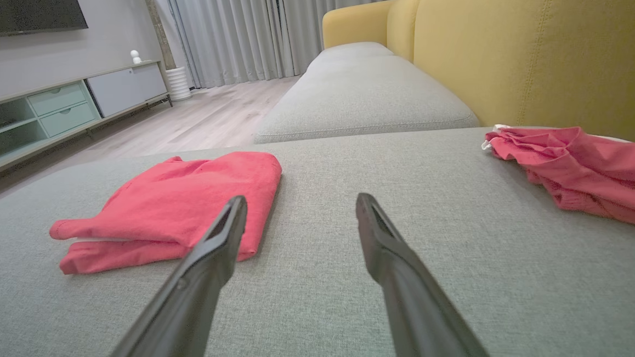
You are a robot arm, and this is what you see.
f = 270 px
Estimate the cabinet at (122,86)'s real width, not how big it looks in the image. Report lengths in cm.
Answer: 31.5 cm
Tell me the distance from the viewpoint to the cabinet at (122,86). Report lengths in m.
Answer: 2.354 m
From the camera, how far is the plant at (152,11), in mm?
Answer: 2937 mm
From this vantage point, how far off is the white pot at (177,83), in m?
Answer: 3.178 m
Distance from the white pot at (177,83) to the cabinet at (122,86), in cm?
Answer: 89.3 cm
